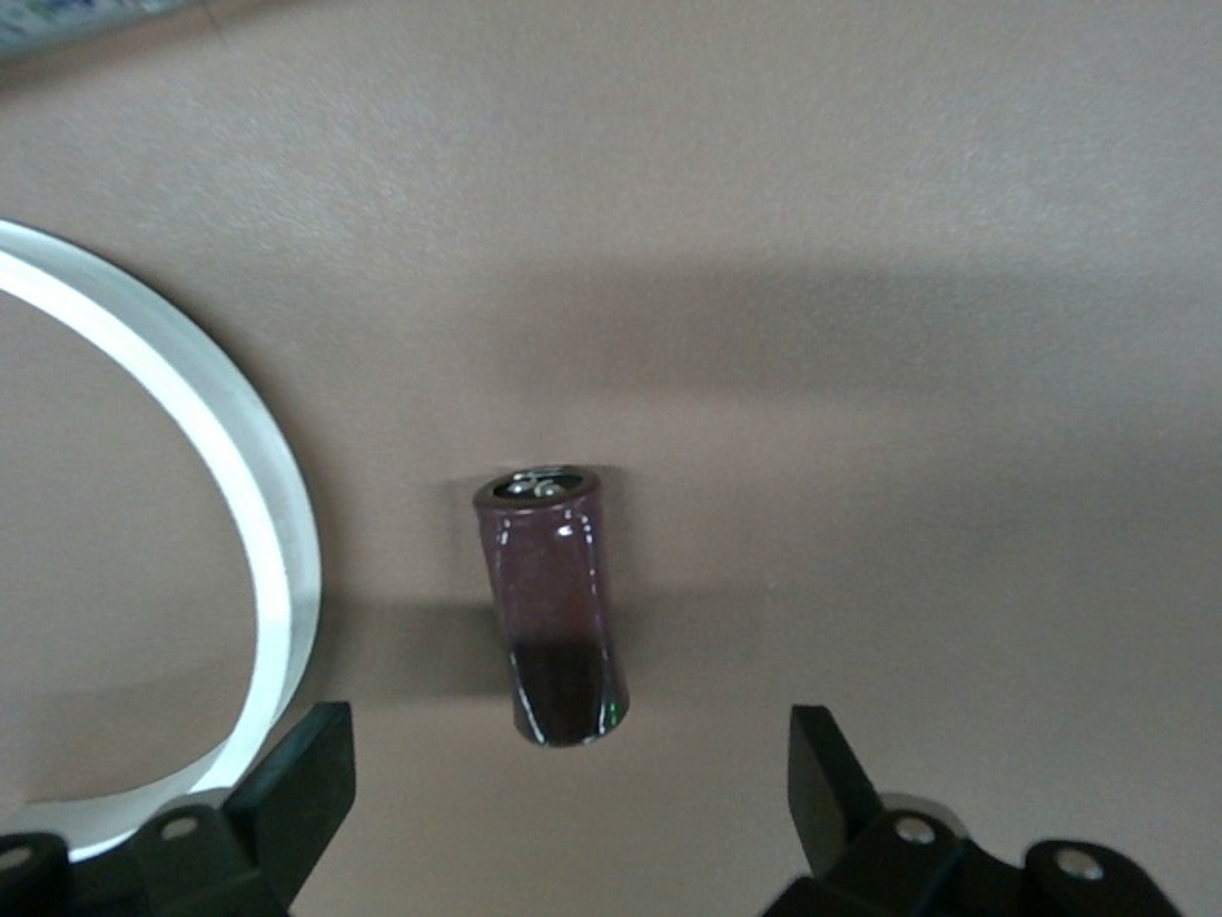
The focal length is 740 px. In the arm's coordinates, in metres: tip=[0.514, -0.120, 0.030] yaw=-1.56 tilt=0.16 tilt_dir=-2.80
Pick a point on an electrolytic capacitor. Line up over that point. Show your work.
Electrolytic capacitor: pixel (556, 604)
Spot straight below the gripper: (570, 719)
Offset right in the image ≈ -0.003 m
Offset up in the image ≈ 0.029 m
Image right, in the arm's axes = (cos(yaw), sin(yaw)) = (cos(-1.56), sin(-1.56)) = (0.011, -1.000)
Image up, in the arm's axes = (-sin(yaw), cos(yaw)) = (1.000, 0.011)
Move = offset right * image right + offset up * image up = -0.003 * (0.011, -1.000) + 0.029 * (1.000, 0.011) = (0.029, 0.003) m
Goal = tip + move = (0.514, -0.120) + (0.029, 0.003) = (0.543, -0.117) m
Length of the move = sqrt(0.029^2 + 0.003^2) = 0.029 m
Lined up before the move (within 0.02 m)? 0.029 >= 0.02, so no
